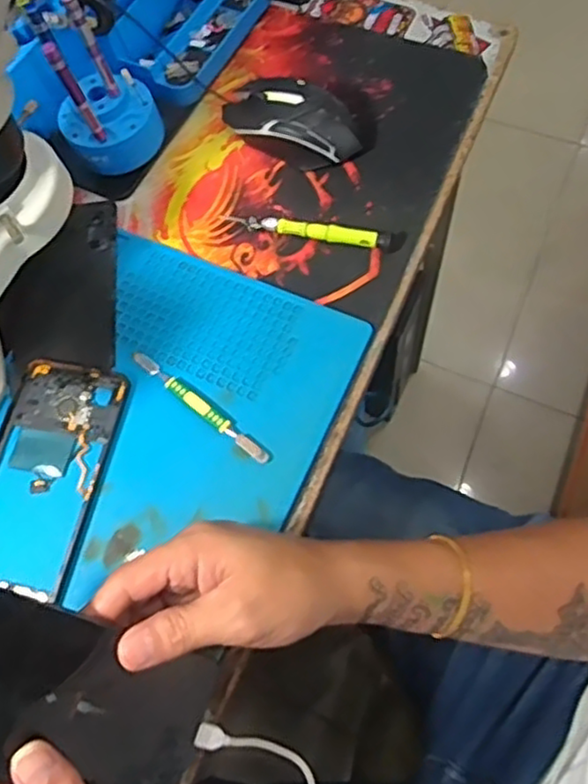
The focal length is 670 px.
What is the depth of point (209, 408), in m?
0.448
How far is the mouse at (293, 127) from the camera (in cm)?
54.0
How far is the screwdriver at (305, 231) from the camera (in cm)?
50.9
